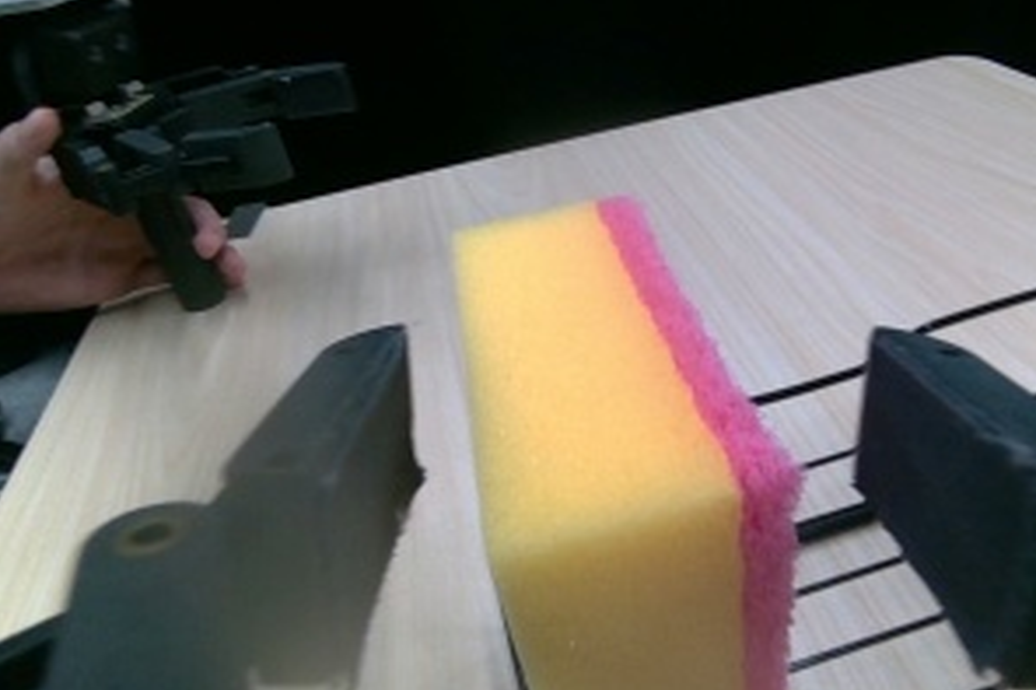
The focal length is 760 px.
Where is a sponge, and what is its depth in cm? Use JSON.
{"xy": [635, 467], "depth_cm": 7.5}
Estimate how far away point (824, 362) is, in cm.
29.8
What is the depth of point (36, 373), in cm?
159.4
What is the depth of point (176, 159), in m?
0.304
